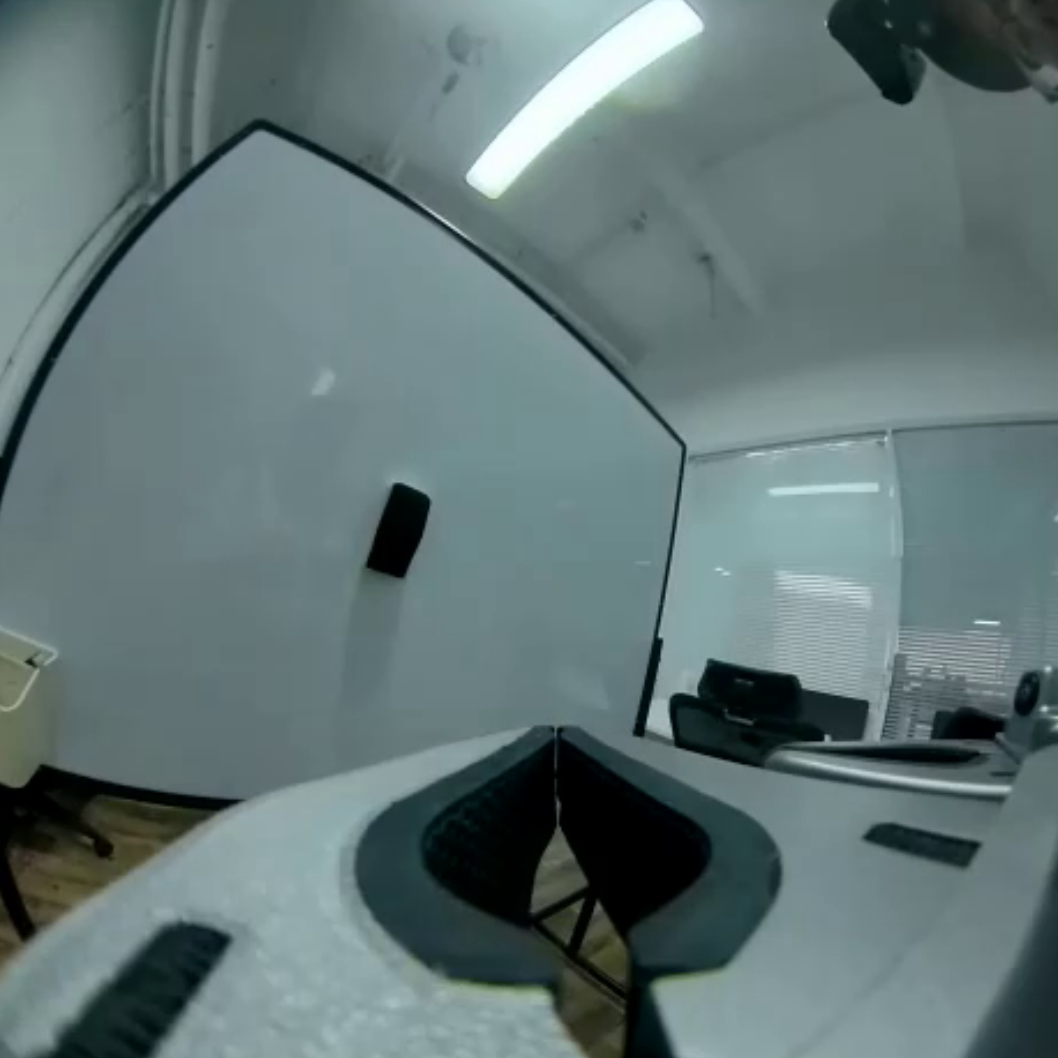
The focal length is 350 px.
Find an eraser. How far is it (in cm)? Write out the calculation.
Position in the image: (400, 527)
Endpoints: (385, 573), (414, 488)
Apparent size = √((414 − 385)² + (573 − 488)²) = 90 px
Actual size ≈ 10.8 cm
Distance = focal length × actual size / apparent size = 350 × 10.8 / 90 = 42.0 cm
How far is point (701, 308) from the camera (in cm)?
218.9
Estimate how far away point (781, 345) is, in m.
1.829
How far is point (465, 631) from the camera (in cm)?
48.6
